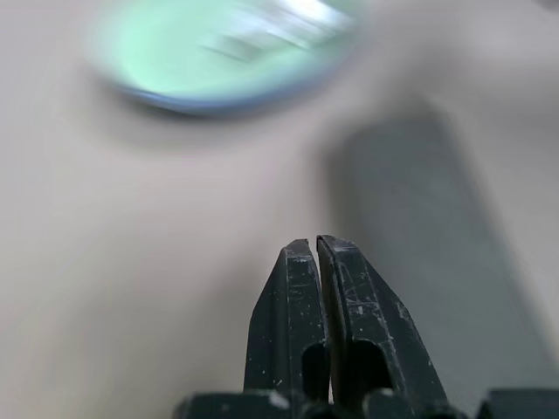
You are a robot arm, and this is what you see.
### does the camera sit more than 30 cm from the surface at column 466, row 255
No.

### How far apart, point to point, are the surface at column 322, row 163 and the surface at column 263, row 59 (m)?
Approximately 0.097 m.

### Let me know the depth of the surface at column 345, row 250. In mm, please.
Depth: 83 mm.

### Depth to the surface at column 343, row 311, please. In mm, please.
Looks like 67 mm.

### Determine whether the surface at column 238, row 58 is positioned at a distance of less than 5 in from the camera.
No.

